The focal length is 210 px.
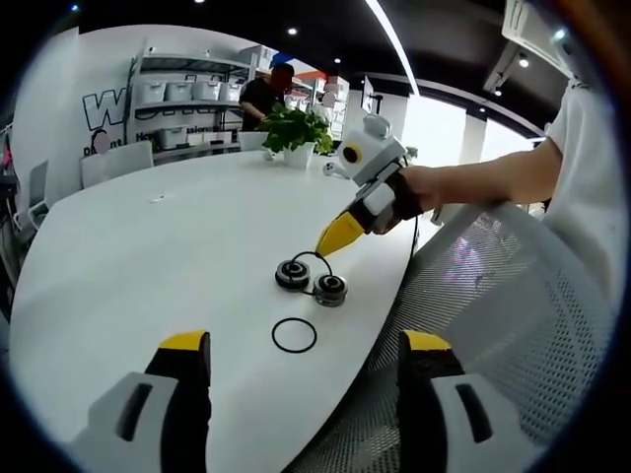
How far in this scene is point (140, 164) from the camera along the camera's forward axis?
2.596ft

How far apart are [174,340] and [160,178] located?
0.795 meters

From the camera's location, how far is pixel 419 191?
238 mm

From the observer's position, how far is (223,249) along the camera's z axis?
0.999 ft

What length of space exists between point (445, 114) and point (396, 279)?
5.908 m

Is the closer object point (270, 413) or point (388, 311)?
point (270, 413)

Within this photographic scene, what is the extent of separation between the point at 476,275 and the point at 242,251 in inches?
13.02

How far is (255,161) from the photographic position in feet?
3.268

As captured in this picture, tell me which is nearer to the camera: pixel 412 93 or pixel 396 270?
pixel 396 270

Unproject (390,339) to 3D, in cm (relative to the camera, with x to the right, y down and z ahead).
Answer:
(9.3, 11.7, 21.1)

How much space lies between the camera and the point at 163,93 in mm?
1238

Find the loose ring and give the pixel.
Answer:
(294, 336)

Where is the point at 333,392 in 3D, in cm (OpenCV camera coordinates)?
(1.9, 13.2, 14.3)

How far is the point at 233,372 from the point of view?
14.7 cm

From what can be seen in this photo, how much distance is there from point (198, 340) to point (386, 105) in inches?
246.46

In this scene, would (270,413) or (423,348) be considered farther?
(270,413)

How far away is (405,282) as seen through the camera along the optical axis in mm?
316

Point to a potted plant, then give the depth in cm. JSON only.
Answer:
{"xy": [297, 133], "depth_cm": 82.9}

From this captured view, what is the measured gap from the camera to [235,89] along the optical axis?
1897 mm
